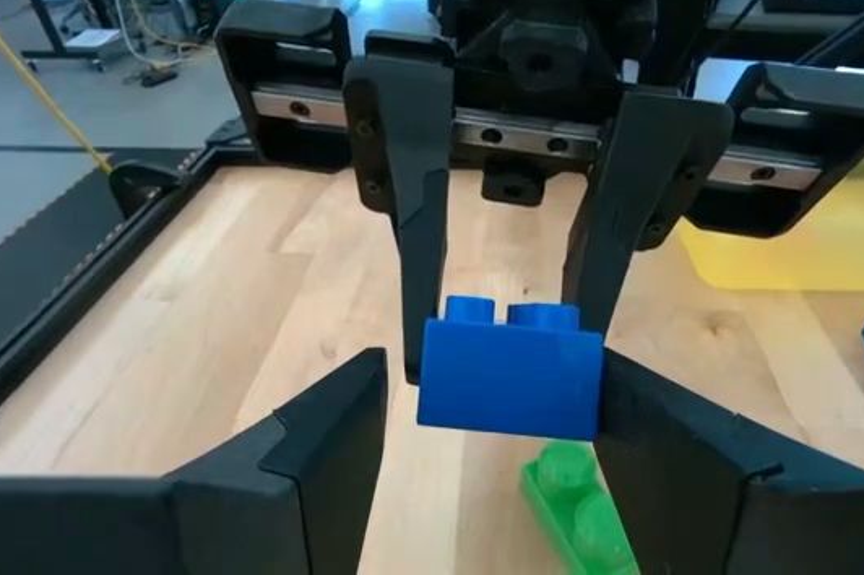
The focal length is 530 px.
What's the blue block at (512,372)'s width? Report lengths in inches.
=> From the image, the width of the blue block at (512,372) is estimated at 1.3 inches.
